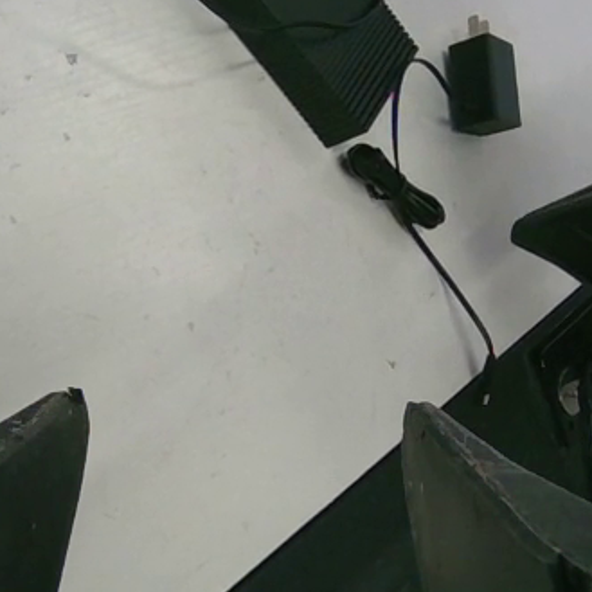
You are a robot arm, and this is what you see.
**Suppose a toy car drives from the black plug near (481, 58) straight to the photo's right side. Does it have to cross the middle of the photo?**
No.

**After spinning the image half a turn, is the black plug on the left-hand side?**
Yes.

